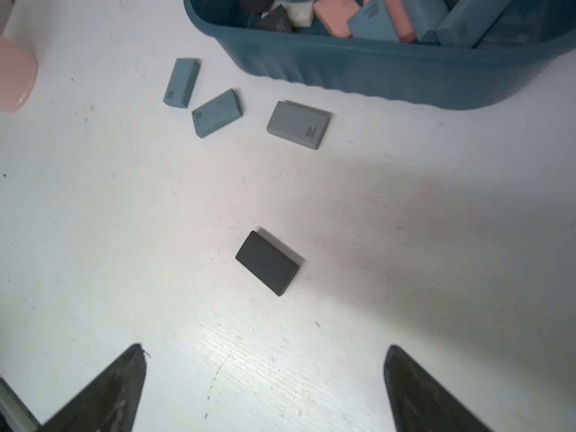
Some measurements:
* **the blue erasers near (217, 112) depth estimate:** 22.5 cm.
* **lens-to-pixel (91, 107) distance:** 28.8 cm.
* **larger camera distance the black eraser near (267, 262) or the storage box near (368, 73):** The black eraser.
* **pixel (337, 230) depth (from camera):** 19.3 cm.
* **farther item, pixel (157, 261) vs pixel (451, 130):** Pixel (157, 261).
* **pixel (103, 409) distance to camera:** 6.8 cm.
